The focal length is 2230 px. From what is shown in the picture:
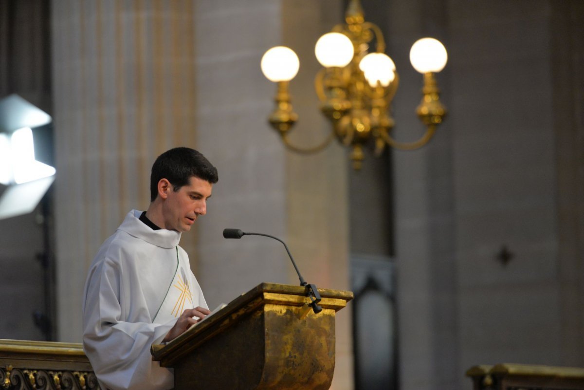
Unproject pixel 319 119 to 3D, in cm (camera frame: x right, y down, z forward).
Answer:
(26, -70, 2077)

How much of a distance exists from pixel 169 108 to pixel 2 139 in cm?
297

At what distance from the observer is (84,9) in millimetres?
20062

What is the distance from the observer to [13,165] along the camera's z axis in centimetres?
2223

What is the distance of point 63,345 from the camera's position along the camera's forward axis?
984cm

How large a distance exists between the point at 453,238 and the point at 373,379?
342cm

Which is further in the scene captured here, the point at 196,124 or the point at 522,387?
the point at 196,124

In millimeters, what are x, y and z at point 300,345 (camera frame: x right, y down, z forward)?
(27, 470, 6953)

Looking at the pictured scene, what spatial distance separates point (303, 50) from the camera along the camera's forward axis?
2061 centimetres

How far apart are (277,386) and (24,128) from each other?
15.6 metres

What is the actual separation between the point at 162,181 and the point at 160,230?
7.0 inches

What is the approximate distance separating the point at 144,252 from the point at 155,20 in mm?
12567

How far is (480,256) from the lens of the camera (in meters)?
22.9

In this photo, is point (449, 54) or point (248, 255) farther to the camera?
point (449, 54)

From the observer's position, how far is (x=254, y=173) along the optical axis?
2005 cm

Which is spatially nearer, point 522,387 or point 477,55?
point 522,387

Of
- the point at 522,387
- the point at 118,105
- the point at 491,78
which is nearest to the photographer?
the point at 522,387

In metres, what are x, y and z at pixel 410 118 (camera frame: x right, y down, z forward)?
(1.31, -0.85, 24.84)

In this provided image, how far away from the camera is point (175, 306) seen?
7.68 metres

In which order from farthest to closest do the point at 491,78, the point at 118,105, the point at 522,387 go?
the point at 491,78 → the point at 118,105 → the point at 522,387

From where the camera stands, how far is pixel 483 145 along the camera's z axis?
23.1 meters

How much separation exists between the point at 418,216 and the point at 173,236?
55.6 feet

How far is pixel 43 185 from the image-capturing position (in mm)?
21969
